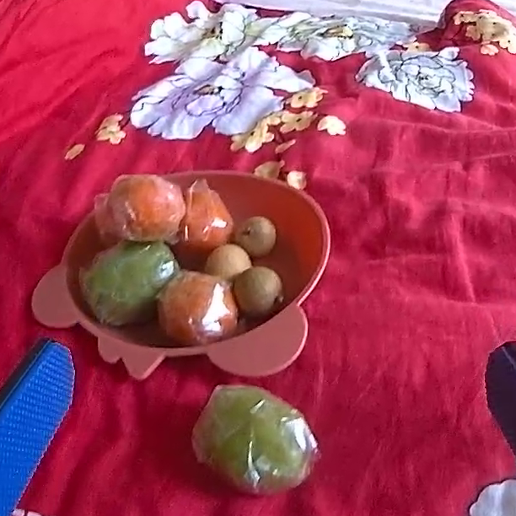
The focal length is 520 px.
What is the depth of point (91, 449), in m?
0.205
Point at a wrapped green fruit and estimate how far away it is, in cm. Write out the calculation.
Pixel: (126, 282)
Edge pixels: (123, 242), (137, 325)
Size in pixels = √((137 - 123)² + (325 - 242)²) = 84 px
Physical size ≈ 4.4 cm
Distance = focal length × physical size / size in pixels = 520 × 4.4 / 84 = 27.2 cm
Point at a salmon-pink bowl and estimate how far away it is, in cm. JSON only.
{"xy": [314, 223], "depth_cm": 28.2}
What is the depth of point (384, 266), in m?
0.266
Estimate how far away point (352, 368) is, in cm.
21.8
